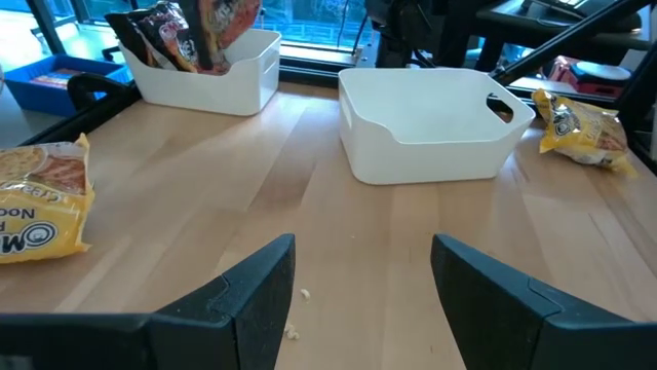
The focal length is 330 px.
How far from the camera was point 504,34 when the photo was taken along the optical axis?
77.9 cm

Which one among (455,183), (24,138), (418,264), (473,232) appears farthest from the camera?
(24,138)

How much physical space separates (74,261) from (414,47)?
491 millimetres

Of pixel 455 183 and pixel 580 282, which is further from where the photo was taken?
pixel 455 183

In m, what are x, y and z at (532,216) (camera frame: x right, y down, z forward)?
(0.210, 0.029, 0.346)

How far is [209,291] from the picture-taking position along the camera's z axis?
2.63 inches

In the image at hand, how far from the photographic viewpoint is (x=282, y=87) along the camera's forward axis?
0.55 metres

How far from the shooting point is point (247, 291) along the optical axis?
0.07 m

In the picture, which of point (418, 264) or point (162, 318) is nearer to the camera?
point (162, 318)

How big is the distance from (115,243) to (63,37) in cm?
355.0

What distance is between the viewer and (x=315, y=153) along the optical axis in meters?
0.41

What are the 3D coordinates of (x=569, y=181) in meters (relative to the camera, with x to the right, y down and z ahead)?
(0.288, -0.008, 0.398)

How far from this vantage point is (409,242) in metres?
0.31

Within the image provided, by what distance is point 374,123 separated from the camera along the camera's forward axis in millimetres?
318

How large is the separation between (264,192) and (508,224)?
9.90 inches

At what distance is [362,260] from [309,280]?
5.0 centimetres

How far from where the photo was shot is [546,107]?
1.509 feet

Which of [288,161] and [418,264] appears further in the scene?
[288,161]

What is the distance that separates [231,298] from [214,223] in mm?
262

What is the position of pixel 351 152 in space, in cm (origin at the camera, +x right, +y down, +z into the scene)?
(2.2, -4.0, 37.0)

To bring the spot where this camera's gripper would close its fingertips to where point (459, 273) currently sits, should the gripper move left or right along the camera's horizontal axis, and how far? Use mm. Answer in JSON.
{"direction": "right", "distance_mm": 23}

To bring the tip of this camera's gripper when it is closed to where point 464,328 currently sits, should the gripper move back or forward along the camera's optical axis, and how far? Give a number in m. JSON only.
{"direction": "back", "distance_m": 0.025}

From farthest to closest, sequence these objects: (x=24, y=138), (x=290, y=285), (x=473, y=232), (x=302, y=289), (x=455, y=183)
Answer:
(x=24, y=138) > (x=455, y=183) > (x=473, y=232) > (x=302, y=289) > (x=290, y=285)

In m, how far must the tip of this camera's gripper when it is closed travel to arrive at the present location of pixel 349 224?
0.21

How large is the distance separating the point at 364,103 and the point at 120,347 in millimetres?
423

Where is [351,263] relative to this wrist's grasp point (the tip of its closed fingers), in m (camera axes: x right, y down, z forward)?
(0.007, 0.045, 0.175)

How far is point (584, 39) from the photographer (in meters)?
0.45
